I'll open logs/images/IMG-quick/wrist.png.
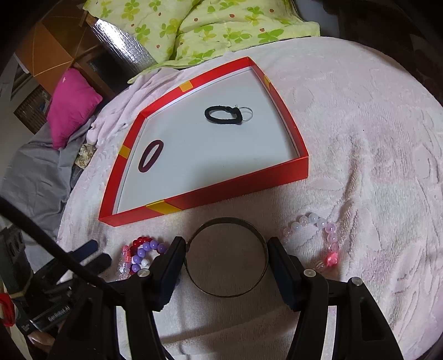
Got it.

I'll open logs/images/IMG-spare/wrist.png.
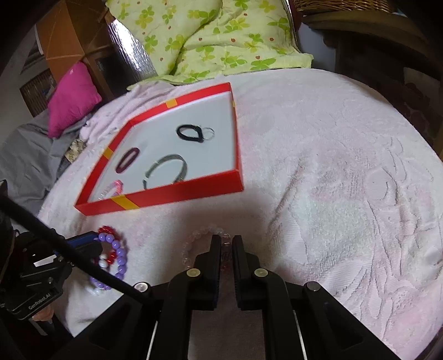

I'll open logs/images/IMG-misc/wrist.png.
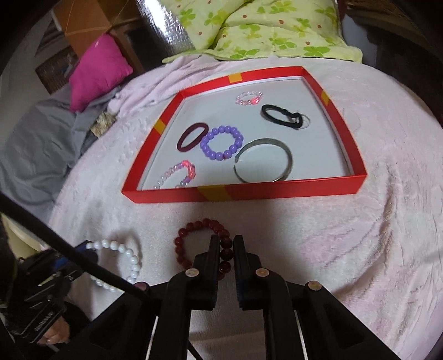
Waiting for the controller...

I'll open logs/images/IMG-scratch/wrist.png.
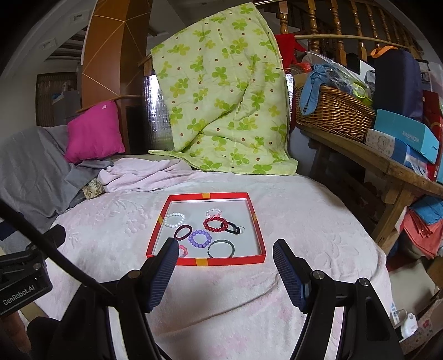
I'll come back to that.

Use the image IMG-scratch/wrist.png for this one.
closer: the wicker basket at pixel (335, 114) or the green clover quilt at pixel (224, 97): The wicker basket
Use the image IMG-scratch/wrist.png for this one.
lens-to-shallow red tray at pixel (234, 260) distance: 34 cm
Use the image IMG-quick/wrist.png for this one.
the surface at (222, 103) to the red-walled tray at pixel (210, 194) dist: 16 cm
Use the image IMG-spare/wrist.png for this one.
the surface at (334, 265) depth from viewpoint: 10 cm
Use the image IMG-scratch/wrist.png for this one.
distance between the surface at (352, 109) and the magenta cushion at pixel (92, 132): 130 cm
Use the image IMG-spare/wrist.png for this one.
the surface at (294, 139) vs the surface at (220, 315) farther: The surface at (294, 139)
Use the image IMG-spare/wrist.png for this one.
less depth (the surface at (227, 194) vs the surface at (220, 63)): The surface at (227, 194)
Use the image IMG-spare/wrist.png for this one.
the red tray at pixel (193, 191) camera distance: 16 cm
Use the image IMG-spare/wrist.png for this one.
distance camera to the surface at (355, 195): 13 cm
